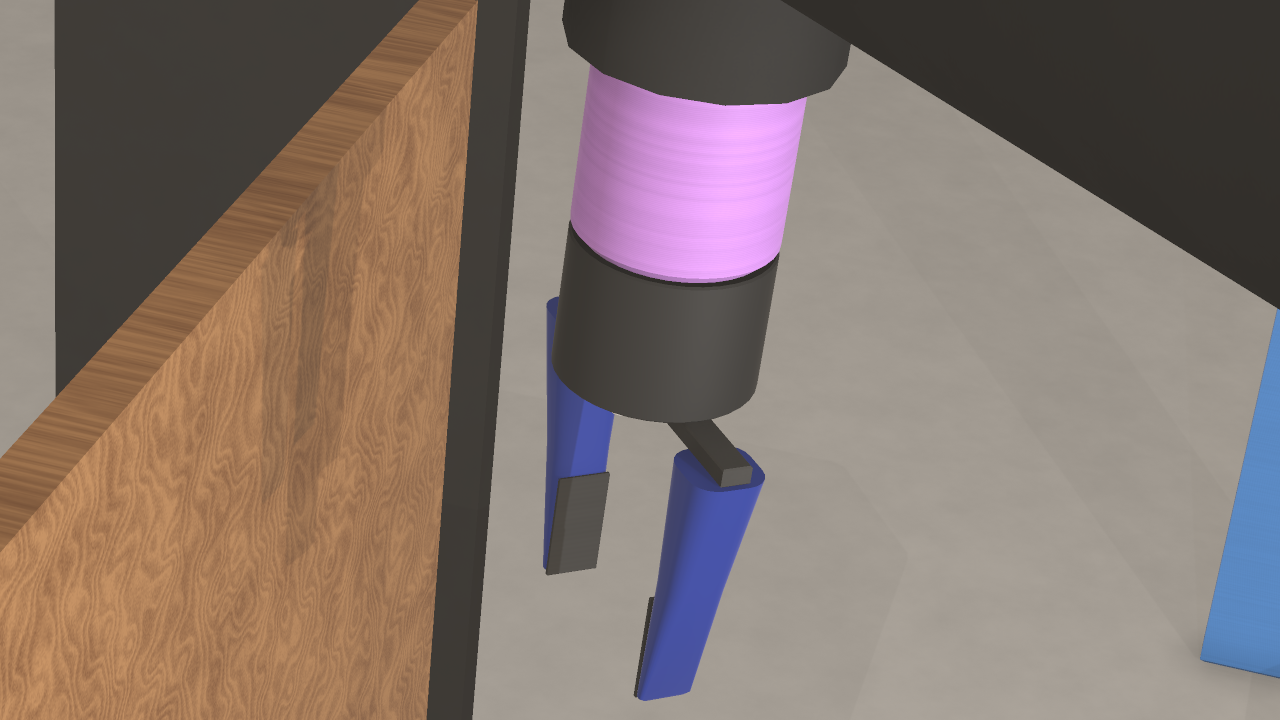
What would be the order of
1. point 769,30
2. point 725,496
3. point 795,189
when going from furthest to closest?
point 795,189, point 725,496, point 769,30

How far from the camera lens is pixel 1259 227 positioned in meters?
0.400

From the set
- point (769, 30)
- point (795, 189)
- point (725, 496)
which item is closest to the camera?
point (769, 30)

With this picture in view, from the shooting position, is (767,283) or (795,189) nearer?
(767,283)

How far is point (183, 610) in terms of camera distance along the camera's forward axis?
94.4 cm

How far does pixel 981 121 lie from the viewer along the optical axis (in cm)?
54.0

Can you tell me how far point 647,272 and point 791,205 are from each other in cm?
259.0

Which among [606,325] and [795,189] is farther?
[795,189]

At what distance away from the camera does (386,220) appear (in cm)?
107.6

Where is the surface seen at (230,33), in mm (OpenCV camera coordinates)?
(-288, -230, 2135)

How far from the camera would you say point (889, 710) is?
2580 millimetres

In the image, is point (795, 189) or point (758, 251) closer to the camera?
point (758, 251)

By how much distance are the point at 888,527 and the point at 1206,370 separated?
0.506 meters

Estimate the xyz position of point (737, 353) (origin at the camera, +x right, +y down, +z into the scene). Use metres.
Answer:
(0.027, -0.002, 0.852)

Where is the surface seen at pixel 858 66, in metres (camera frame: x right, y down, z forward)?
(0.272, -0.365, 3.770)

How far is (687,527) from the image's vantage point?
848mm

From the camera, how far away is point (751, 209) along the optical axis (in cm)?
82.6

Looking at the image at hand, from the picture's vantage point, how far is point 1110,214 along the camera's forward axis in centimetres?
346.8

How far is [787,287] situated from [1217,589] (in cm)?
73.8

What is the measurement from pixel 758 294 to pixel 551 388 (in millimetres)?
100

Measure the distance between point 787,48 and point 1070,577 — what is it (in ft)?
6.721

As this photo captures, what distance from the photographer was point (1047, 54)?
18.48 inches

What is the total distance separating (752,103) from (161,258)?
1.490 meters
